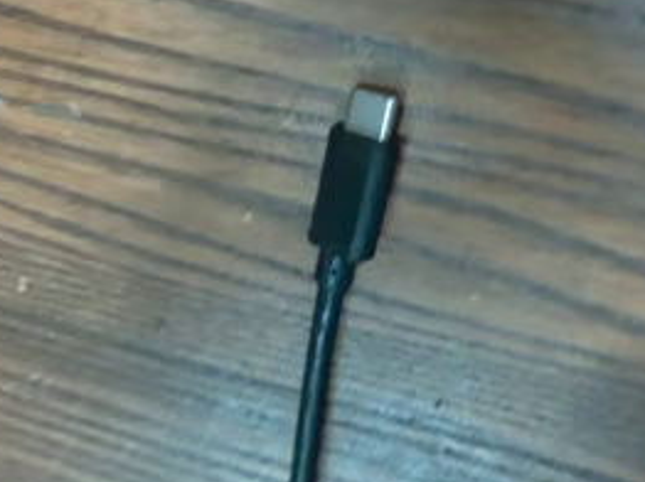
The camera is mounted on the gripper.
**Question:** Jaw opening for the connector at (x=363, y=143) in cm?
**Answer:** 1.1

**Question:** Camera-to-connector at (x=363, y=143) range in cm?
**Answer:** 13.0

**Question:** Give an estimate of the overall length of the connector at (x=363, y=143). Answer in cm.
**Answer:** 2.8

